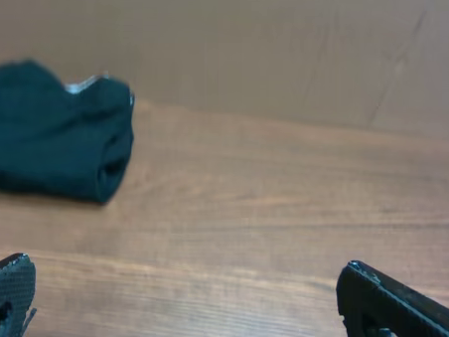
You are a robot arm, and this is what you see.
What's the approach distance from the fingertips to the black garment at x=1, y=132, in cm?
27.5cm

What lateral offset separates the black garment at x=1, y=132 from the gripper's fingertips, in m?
left by 0.216m

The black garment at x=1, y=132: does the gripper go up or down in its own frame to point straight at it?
down

